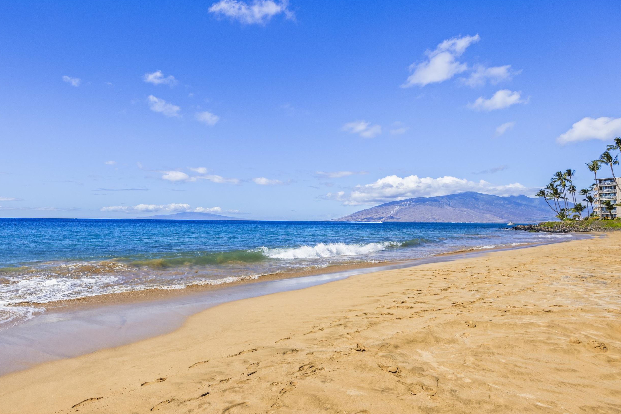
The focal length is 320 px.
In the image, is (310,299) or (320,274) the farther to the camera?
(320,274)

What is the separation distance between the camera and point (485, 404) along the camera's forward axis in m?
3.69

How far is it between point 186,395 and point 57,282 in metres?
11.8

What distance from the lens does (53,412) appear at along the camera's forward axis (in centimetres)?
361

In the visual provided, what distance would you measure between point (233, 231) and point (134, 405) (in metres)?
67.0

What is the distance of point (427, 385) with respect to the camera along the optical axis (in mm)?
4097

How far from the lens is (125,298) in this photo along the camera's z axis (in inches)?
403

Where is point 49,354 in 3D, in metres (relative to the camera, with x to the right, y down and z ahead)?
(-4.86, 2.77, 5.53)

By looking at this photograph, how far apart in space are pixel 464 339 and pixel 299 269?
12421 millimetres

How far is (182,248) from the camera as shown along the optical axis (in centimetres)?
2750

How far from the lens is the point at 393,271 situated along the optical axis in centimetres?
1563

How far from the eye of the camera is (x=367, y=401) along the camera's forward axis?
374 centimetres

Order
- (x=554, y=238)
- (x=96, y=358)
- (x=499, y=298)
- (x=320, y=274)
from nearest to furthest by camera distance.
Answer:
(x=96, y=358)
(x=499, y=298)
(x=320, y=274)
(x=554, y=238)

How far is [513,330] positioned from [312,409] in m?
4.34

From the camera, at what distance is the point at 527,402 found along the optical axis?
3.79m

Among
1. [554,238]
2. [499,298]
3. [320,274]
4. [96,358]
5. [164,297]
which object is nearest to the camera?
[96,358]

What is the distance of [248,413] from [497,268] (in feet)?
47.9

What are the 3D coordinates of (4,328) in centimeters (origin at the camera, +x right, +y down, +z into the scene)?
(-721, 287, 688)

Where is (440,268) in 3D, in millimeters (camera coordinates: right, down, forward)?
(6055, 2970, 15993)

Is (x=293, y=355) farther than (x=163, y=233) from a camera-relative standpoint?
No

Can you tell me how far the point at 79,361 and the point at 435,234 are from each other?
7208 cm

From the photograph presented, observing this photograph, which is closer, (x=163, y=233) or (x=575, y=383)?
(x=575, y=383)

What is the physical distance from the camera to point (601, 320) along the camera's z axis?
262 inches
